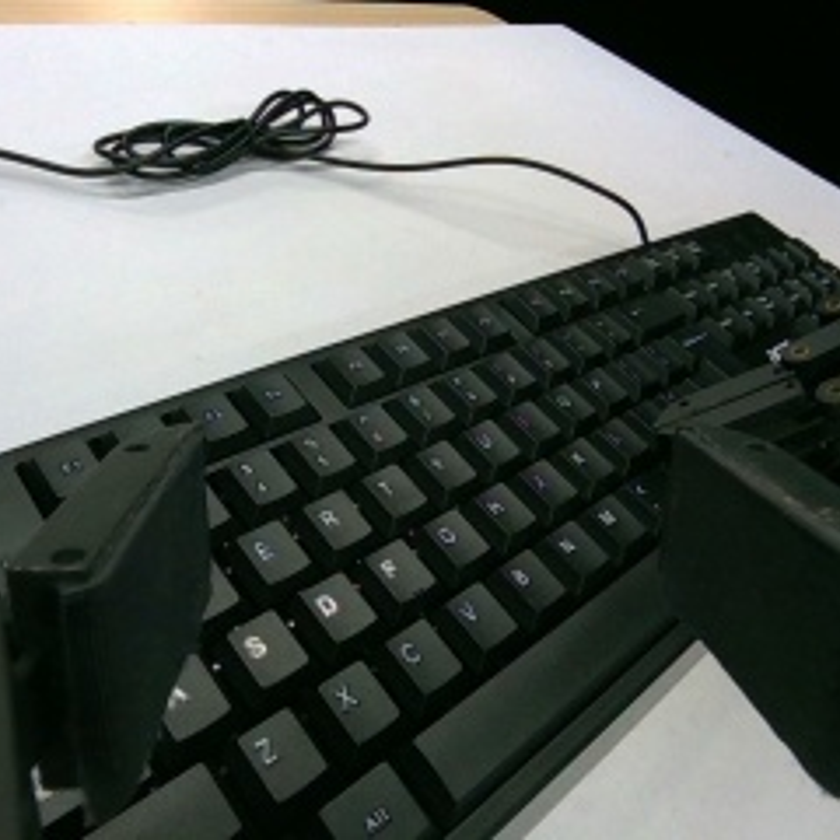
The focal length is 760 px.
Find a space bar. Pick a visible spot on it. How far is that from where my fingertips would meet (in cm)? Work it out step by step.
Where the fingertips would meet: at (447, 463), depth ≈ 11.2 cm
Space bar: at (495, 729), depth ≈ 16.1 cm
Ahead = object depth - fingertip depth = 16.1 - 11.2 = 4.9 cm
Right of the fingertips ≈ 1.5 cm
Down from the fingertips ≈ 6.0 cm
Straight-line distance = √(ahead² + right² + down²) = √(4.9² + 1.5² + 6.0²) = 7.9 cm
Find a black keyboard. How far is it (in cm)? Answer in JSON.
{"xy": [442, 628], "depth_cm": 17.8}
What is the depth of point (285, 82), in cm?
40.0
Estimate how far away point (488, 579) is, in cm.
19.0
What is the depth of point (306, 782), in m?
0.142
